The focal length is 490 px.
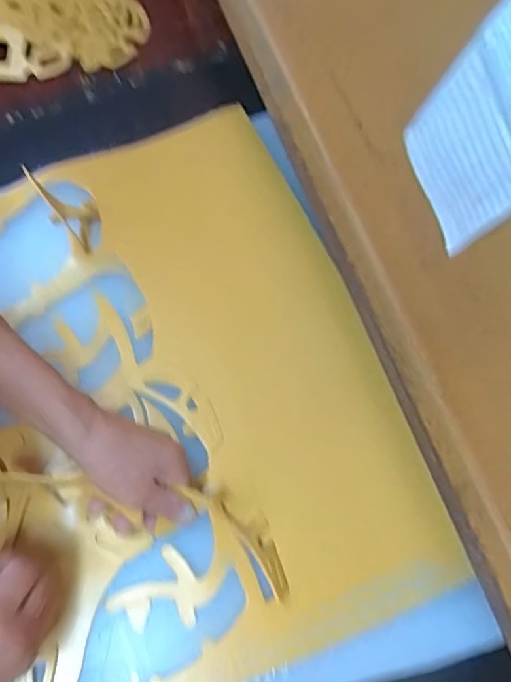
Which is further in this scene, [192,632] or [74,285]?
[74,285]

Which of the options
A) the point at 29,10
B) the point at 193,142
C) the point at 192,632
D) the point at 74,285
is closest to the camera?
the point at 192,632

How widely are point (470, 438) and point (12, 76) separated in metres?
0.72

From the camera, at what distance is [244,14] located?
627 millimetres

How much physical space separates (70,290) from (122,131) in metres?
0.26

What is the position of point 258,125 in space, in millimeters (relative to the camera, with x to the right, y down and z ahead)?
(-12, -228, 625)

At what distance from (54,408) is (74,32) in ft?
1.97

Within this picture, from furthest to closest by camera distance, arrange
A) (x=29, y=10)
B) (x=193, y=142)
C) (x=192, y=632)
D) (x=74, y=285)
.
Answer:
(x=29, y=10) > (x=193, y=142) > (x=74, y=285) > (x=192, y=632)

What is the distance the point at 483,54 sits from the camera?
34.5cm

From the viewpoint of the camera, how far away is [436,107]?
15.36 inches

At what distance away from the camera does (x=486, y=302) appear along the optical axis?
394 millimetres

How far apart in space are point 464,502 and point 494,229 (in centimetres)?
21.2

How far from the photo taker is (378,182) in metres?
0.51

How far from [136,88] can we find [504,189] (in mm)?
528

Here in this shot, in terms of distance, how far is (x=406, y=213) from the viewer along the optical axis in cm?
46.6

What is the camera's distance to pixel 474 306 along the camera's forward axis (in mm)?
404

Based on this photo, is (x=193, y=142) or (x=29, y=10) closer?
(x=193, y=142)

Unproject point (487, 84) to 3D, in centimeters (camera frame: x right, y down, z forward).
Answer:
(12.0, -13.4, 34.4)

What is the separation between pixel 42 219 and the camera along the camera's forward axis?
538 millimetres

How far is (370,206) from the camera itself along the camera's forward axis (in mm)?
520

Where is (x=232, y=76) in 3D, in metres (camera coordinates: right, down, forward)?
(-0.042, -0.292, 0.650)

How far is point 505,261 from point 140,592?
0.37 metres
